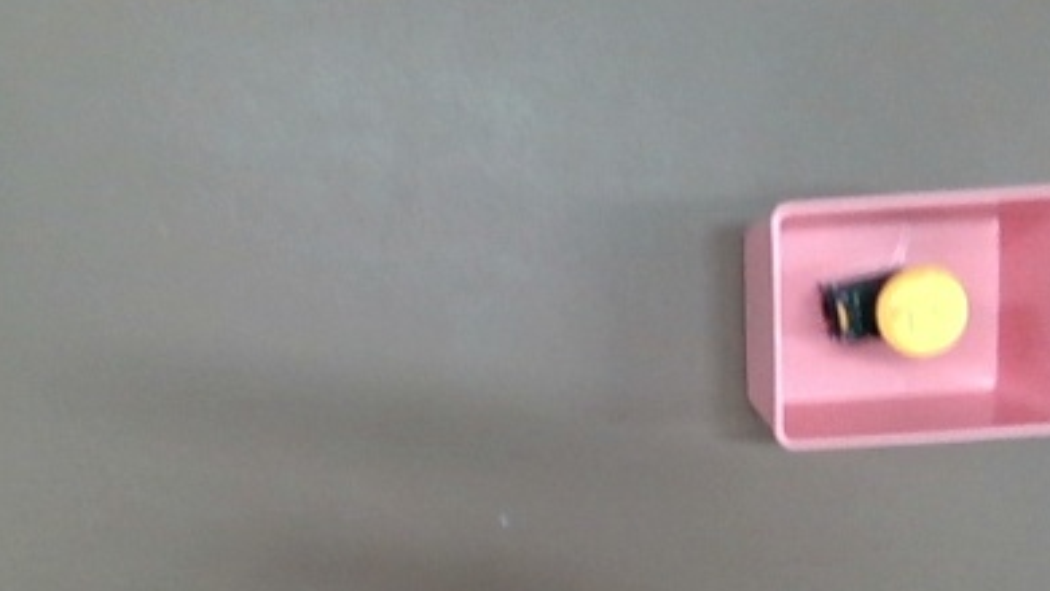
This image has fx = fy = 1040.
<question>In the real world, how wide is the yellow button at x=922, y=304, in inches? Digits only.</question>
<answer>1.5</answer>
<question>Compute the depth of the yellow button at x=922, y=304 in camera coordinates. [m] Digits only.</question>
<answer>0.445</answer>
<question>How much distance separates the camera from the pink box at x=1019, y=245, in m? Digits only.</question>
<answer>0.505</answer>
